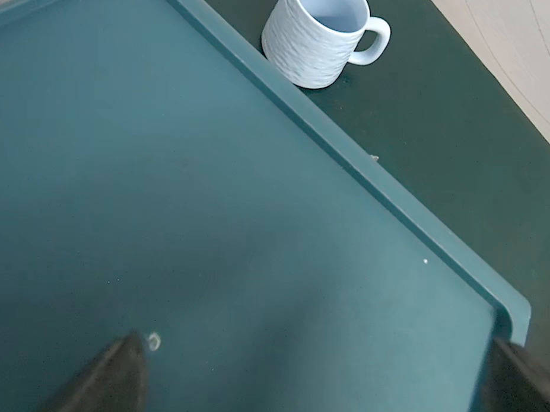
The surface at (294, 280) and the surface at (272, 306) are 0.4 inches apart.
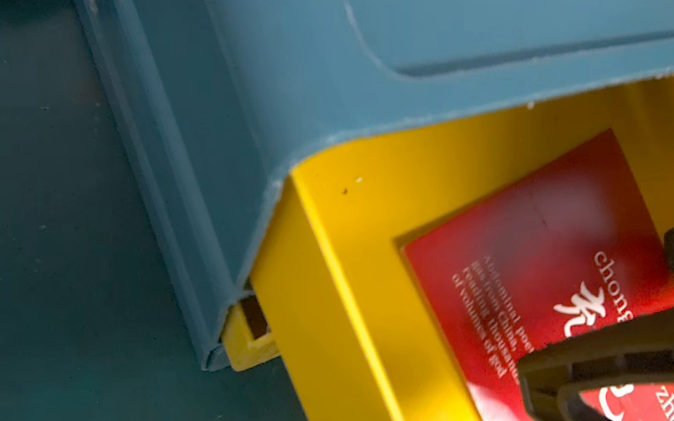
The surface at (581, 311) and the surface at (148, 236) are 8.0 inches apart.
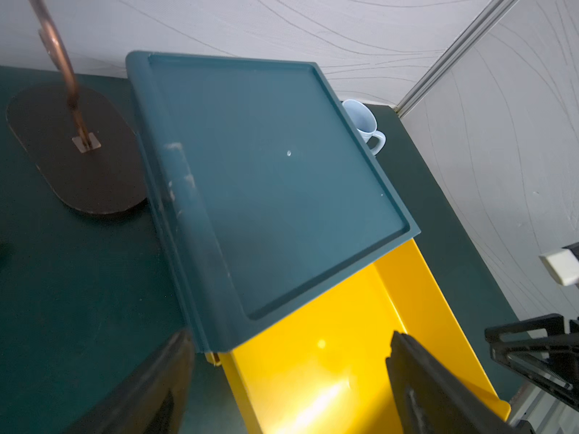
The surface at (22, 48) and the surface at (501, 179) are 37.9 inches apart.
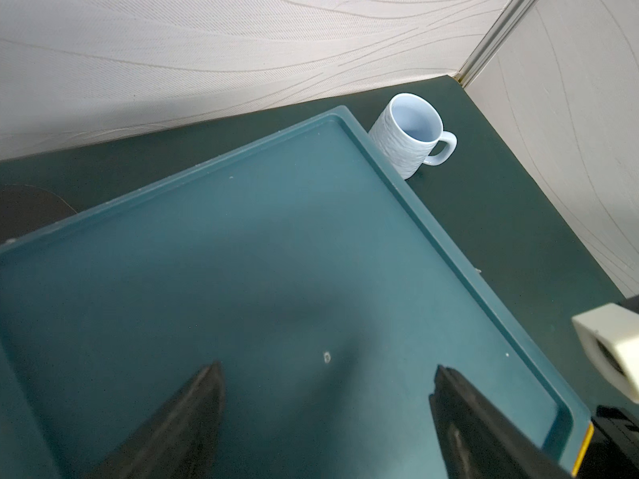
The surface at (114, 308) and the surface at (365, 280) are 4.0 inches apart.
